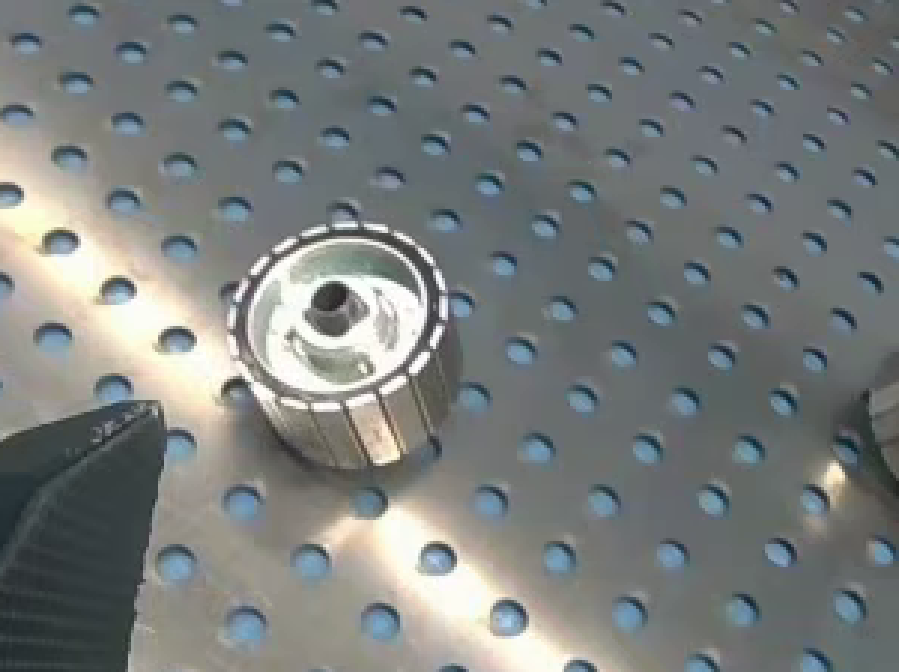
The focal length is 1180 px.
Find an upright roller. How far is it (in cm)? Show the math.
Location: (341, 344)
Opposite edges: (335, 225), (347, 470)
Size in pixels = sqrt((347 - 335)^2 + (470 - 225)^2) = 245 px
True size: about 4.4 cm
Distance = focal length * true size / size in pixels = 1180 * 4.4 / 245 = 21.2 cm
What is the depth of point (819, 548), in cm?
23.0
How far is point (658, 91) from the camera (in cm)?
30.0
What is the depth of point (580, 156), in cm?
27.8
